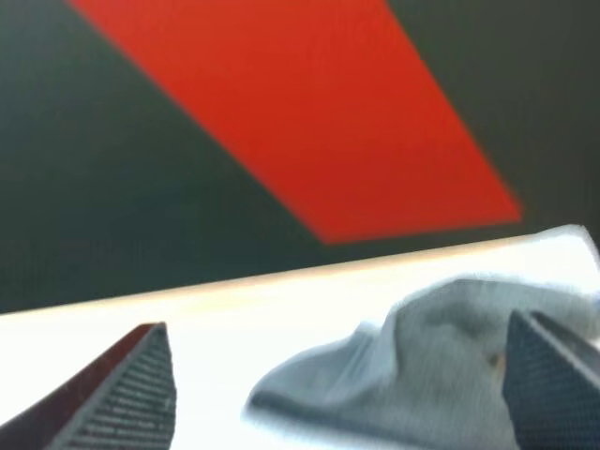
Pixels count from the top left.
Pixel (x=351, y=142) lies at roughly sixty-five centimetres from the camera.
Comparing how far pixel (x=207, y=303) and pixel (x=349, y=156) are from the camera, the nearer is pixel (x=207, y=303).
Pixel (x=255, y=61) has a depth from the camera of fifty-seven centimetres.
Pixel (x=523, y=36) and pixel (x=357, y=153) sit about twenty-one centimetres from each other.
